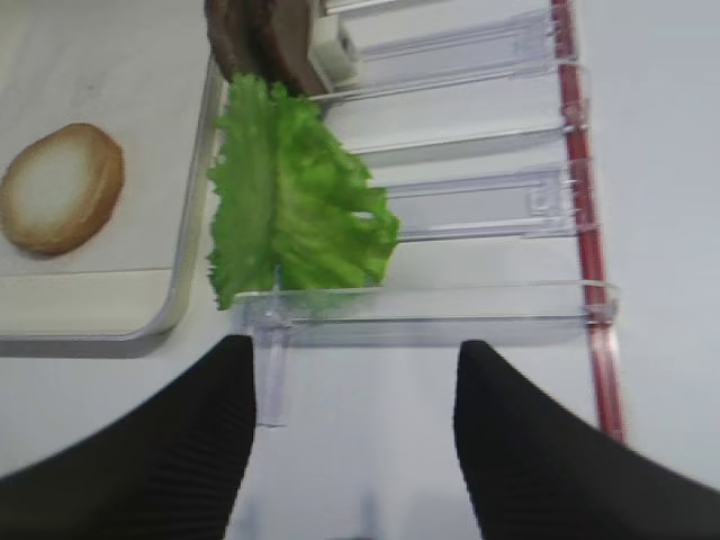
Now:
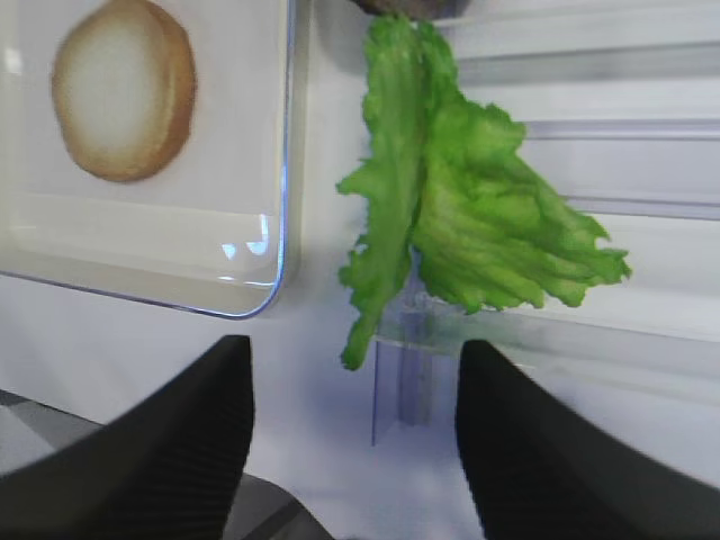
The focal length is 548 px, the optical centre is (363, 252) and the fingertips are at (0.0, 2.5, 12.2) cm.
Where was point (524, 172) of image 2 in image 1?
[324, 136]
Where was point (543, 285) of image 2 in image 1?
[361, 264]
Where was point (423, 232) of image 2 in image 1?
[278, 230]
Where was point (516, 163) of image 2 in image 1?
[320, 130]
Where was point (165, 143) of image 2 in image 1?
[90, 217]
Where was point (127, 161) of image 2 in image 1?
[54, 232]
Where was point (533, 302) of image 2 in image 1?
[357, 284]
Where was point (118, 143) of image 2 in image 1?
[49, 219]
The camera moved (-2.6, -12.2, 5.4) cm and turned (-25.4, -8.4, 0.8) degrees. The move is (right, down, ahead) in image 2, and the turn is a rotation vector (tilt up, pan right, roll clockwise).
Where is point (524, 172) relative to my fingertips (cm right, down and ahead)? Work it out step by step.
In image 1: (324, 136)
Lens distortion: small
Without the rotation = (324, 136) rotated by (25.4, 8.4, -0.8) degrees = (402, -167)
Disparity in y = -167 - 172 = -339 px
Pixels from centre = -167 - 252 = -419 px
Depth = (focal length · move down - pixels from centre · move ahead) / disparity = (548 · (-12.2) - (-419) · 5.4) / (-339) = (-6685.6 - (-2262.6)) / (-339) = -4423 / (-339) = 13.0 cm
Right of the camera = (x - centre x) · depth / focal length = (524 - 363) · 13.0 / 548 = 3.8 cm
Down from the camera = (y - centre y) · depth / focal length = (172 - 252) · 13.0 / 548 = -1.9 cm
From the fingertips = (right, down, depth) - fingertips = (3.8, -1.9, 13.0) - (0.0, 2.5, 12.2) = (3.8, -4.4, 0.8) cm
If I closed now, would that point be between the fingertips? no
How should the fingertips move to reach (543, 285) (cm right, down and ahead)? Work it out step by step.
In image 1: (361, 264)
Lens distortion: small
Without the rotation = (361, 264) rotated by (25.4, 8.4, -0.8) degrees = (445, 4)
Disparity in y = 4 - 285 = -281 px
Pixels from centre = 4 - 252 = -248 px
Depth = (focal length · move down - pixels from centre · move ahead) / disparity = (548 · (-12.2) - (-248) · 5.4) / (-281) = (-6685.6 - (-1339.2)) / (-281) = -5346.4 / (-281) = 19.0 cm
Right of the camera = (x - centre x) · depth / focal length = (543 - 363) · 19.0 / 548 = 6.2 cm
Down from the camera = (y - centre y) · depth / focal length = (285 - 252) · 19.0 / 548 = 1.1 cm
From the fingertips = (right, down, depth) - fingertips = (6.2, 1.1, 19.0) - (0.0, 2.5, 12.2) = (6.2, -1.4, 6.8) cm
If I closed now, would that point be between the fingertips? no
